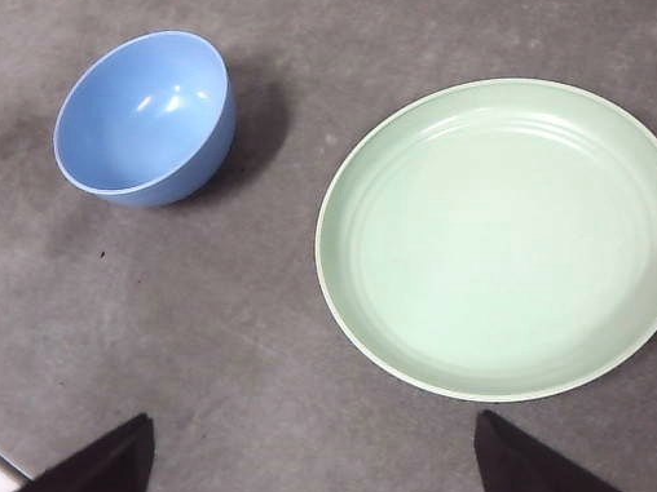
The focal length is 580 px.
which is narrower irl: the green plate at pixel <503, 235> or the blue bowl at pixel <144, 131>? -> The blue bowl
Which direction in the image, down or up, should the blue bowl at pixel <144, 131> be moved toward the green plate at pixel <503, 235>? -> Down
Someone wants to drag the blue bowl at pixel <144, 131> to the green plate at pixel <503, 235>. Do they drag it right or left in the picture? -> Right
